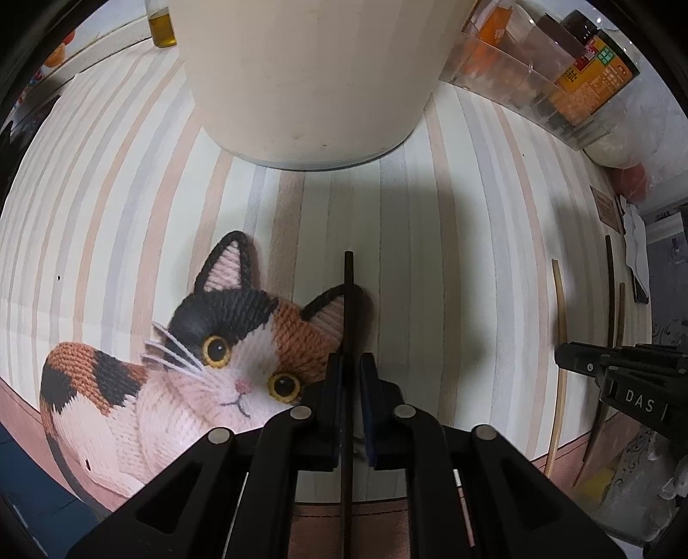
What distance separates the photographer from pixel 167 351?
120mm

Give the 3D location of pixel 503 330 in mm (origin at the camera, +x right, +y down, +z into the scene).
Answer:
(103, 25, 149)

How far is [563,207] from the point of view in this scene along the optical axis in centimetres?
17.6

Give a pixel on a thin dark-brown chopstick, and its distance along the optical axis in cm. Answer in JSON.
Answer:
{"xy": [348, 310], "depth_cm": 13.6}

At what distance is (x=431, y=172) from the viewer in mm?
154

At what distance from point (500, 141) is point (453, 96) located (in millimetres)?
58

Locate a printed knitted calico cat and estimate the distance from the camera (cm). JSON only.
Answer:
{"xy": [206, 357], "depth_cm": 12.3}

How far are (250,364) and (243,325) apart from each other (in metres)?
0.021

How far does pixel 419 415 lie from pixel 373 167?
0.138m

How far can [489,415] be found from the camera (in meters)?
0.141

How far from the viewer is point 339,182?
14.4 centimetres

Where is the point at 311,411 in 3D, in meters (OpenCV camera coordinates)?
(-0.011, 0.037, 0.074)

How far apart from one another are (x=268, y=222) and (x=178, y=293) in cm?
6.4

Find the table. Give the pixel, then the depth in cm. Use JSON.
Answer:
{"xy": [452, 240], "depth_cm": 15.0}

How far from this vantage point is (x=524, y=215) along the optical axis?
16.3cm

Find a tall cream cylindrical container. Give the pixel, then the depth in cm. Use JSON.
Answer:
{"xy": [310, 77], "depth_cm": 7.5}

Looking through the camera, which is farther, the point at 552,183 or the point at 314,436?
the point at 552,183

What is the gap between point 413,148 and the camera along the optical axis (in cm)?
15.5

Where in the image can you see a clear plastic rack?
(529, 86)

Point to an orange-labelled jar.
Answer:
[597, 72]

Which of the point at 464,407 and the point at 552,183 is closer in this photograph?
the point at 464,407

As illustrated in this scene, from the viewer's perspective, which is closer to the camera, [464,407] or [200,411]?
[200,411]

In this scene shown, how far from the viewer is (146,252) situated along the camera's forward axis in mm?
124
